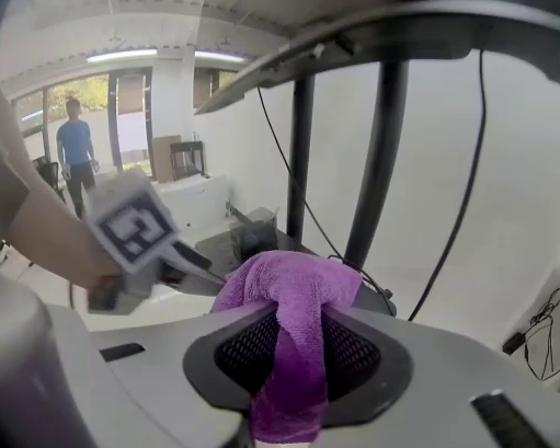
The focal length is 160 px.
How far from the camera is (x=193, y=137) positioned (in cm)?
265.1

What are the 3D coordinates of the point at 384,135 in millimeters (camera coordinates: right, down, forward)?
(157, -136, 204)

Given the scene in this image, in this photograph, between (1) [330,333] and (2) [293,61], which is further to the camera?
(2) [293,61]

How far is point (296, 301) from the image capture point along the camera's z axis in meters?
0.095

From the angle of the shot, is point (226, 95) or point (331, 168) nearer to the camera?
point (226, 95)

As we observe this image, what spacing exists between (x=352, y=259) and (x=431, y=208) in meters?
0.387

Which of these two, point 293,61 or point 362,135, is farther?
point 362,135

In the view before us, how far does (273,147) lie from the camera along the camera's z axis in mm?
1047

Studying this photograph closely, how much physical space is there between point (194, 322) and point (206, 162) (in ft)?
8.919

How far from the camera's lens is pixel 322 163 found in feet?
2.517

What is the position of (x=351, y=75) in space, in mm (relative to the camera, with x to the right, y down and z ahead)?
(276, -617, 497)

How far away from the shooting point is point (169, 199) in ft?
4.569

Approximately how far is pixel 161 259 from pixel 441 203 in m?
0.693

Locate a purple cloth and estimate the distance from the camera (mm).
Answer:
(289, 294), 98 mm

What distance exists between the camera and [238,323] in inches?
2.97

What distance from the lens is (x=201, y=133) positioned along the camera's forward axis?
7.470 feet

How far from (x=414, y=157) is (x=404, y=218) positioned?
0.742ft

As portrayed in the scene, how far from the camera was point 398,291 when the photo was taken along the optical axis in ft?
1.975
